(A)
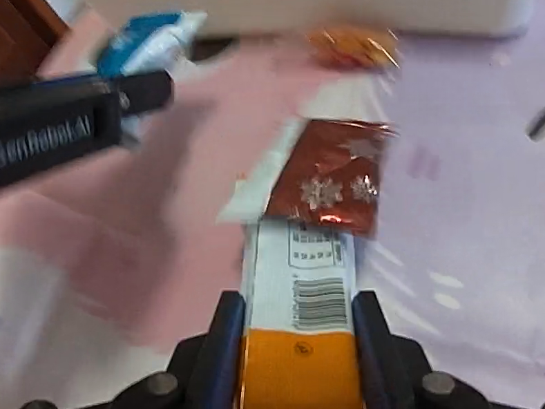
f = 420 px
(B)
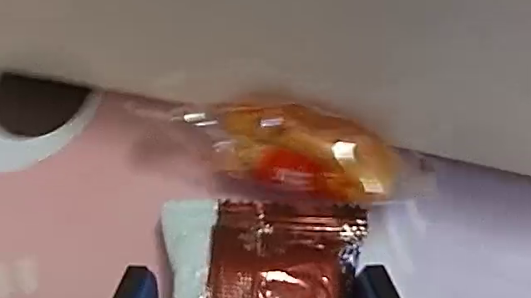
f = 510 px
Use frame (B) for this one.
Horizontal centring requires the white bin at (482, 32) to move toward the left.
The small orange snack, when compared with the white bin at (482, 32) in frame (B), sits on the left.
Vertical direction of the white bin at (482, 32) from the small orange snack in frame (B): up
